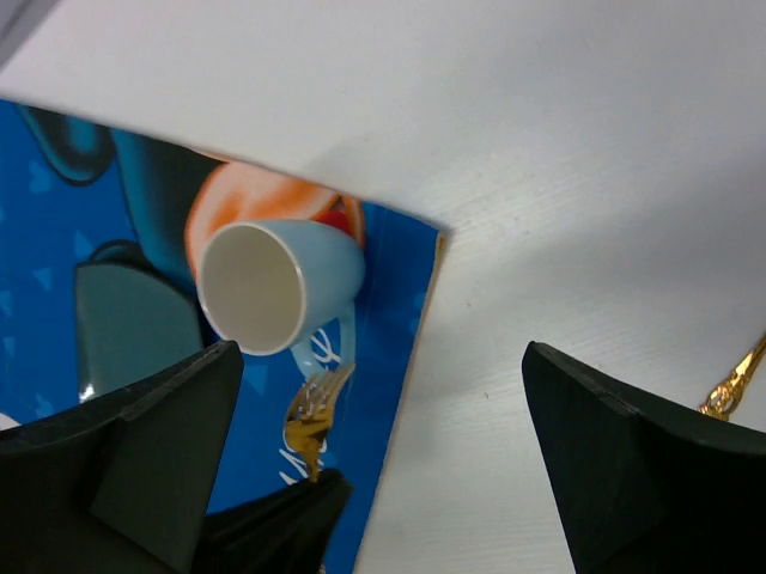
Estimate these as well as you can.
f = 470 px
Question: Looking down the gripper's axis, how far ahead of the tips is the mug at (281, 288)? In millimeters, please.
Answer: 130 mm

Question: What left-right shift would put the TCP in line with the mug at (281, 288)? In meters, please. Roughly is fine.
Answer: Left: 0.07 m

